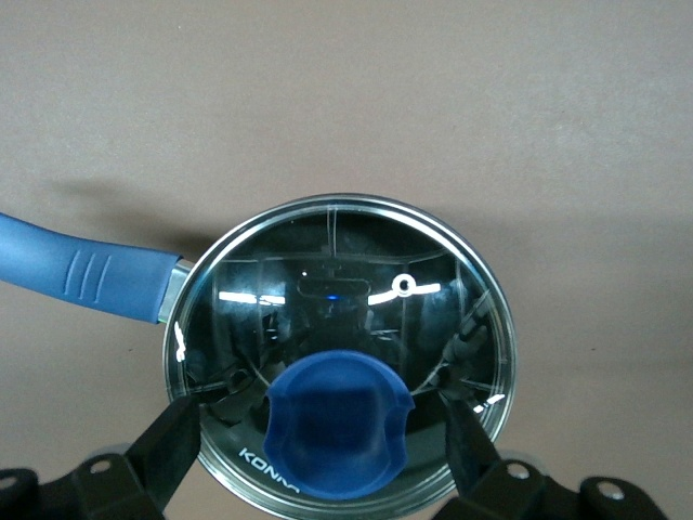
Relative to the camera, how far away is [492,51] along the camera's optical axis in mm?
257

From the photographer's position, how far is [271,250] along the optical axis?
0.194 metres

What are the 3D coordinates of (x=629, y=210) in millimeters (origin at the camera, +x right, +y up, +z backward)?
(185, 36, -275)

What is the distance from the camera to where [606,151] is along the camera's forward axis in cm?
26.8

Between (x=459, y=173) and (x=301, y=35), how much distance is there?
131mm

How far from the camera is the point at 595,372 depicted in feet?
0.973

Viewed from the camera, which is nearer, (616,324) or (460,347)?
(460,347)

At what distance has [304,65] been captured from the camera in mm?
259

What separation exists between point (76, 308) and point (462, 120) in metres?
0.288

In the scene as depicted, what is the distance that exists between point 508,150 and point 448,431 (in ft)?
0.629

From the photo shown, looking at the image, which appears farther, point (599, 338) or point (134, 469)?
point (599, 338)

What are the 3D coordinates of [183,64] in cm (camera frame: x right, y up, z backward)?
(-10.3, 12.4, -25.9)

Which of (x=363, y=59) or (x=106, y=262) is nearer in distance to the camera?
(x=106, y=262)

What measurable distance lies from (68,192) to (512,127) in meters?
0.290

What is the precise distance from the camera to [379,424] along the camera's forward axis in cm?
15.8

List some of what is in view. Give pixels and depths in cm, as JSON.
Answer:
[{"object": "blue knob", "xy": [338, 425], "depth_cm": 16.0}]

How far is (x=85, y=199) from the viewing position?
0.273 metres

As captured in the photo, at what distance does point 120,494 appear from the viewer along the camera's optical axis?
8.9cm
